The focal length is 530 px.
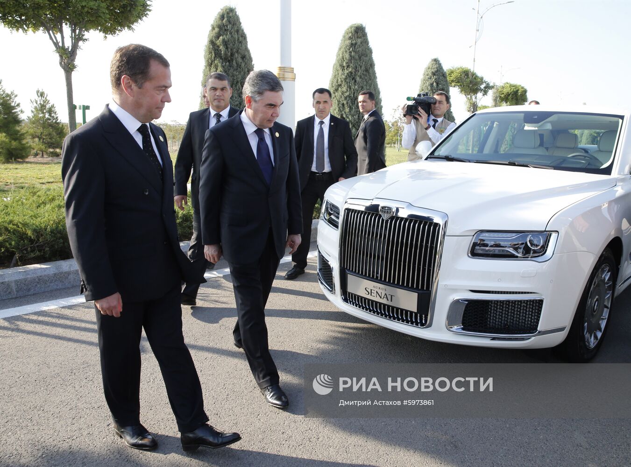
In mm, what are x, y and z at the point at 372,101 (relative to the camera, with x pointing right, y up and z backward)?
(760, 1753, -7012)

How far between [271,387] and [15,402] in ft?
5.07

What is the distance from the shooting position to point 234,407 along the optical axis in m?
3.20

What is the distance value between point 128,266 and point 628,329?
4.10 metres

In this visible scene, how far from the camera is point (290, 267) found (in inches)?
254

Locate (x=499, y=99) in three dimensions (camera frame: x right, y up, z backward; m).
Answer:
(18.41, 13.42, -53.12)

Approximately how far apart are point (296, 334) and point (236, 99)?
495 inches

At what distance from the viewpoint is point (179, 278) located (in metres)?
2.72

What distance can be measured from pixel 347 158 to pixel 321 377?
3.20m

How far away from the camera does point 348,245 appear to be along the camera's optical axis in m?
3.86

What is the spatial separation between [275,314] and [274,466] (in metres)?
2.23

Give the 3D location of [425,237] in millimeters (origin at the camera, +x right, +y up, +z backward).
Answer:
(699, -28, -3373)

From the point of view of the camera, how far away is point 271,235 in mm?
3381

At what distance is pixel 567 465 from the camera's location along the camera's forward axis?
264cm

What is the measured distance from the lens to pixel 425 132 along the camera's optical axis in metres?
6.96

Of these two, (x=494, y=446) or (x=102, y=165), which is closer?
(x=102, y=165)

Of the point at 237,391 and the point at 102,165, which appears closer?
the point at 102,165

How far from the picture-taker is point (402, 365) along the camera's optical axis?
148 inches

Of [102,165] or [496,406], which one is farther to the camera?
[496,406]

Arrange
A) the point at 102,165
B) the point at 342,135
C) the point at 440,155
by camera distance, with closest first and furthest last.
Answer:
the point at 102,165 < the point at 440,155 < the point at 342,135

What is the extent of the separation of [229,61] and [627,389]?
14843 millimetres

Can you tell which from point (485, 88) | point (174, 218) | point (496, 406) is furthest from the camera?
point (485, 88)

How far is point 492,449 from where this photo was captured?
2793 mm
